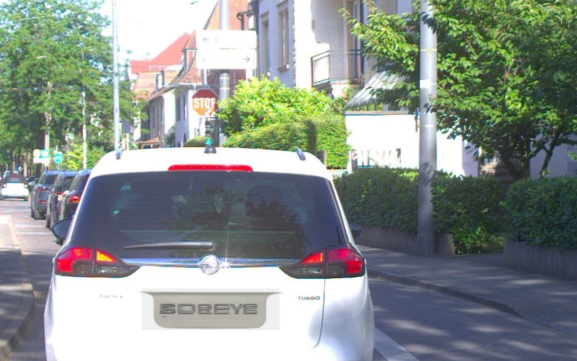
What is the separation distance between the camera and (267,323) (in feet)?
29.6

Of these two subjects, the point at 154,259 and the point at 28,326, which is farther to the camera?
the point at 28,326

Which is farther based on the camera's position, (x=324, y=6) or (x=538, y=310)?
(x=324, y=6)

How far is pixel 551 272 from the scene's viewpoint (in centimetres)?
2324

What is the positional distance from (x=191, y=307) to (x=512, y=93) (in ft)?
65.8

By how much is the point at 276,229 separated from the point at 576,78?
49.3 feet

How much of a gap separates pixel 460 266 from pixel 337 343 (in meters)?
16.6

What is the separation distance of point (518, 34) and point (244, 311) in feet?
55.1

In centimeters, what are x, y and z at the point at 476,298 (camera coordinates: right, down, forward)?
(225, 140, 2084)

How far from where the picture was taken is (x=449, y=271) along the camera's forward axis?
81.0 feet

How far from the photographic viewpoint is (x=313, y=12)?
6047cm

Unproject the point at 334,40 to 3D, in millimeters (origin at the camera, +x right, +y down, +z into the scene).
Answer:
(1591, -4819, 60530)

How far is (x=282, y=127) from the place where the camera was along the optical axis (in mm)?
44381

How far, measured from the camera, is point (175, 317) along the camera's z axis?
949cm

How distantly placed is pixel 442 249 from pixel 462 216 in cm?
67

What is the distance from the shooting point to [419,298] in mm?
20860

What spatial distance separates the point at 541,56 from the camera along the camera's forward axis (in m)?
24.6

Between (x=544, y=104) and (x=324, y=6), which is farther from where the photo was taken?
(x=324, y=6)

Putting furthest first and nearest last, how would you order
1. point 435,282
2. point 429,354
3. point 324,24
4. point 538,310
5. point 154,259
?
point 324,24, point 435,282, point 538,310, point 429,354, point 154,259

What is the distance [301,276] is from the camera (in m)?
8.87

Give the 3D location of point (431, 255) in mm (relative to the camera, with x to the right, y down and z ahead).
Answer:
(2333, 1222, 28467)

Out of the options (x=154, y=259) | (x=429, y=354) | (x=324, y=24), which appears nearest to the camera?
(x=154, y=259)

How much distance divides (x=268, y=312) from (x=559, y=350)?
21.5 feet
